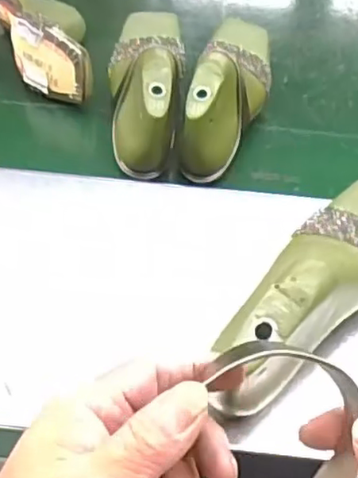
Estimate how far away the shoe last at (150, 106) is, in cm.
65.6
